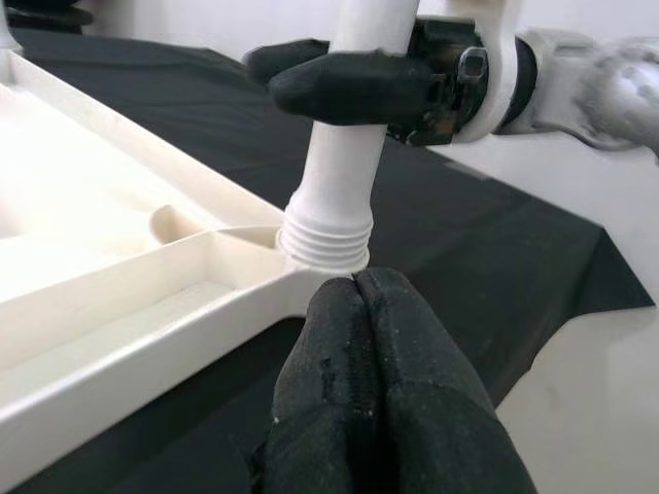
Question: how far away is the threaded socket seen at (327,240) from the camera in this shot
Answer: 223 millimeters

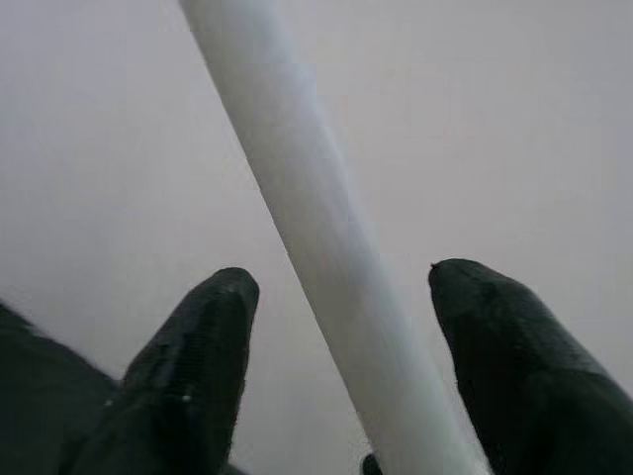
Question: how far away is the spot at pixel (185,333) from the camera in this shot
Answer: 68 millimeters

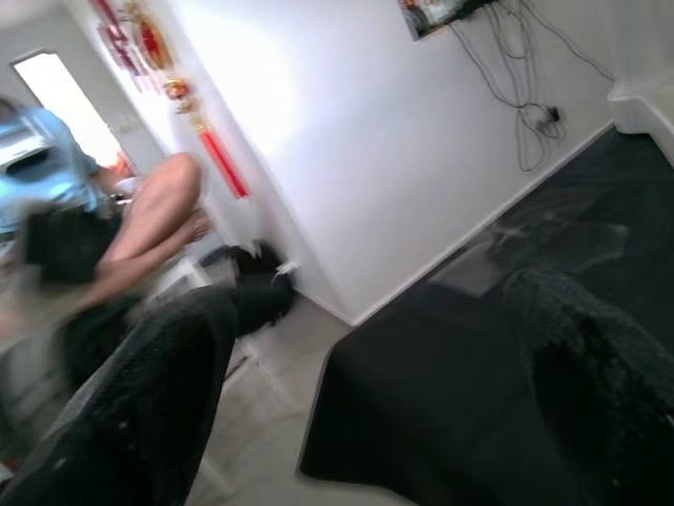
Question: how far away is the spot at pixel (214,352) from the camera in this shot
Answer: 84 millimeters

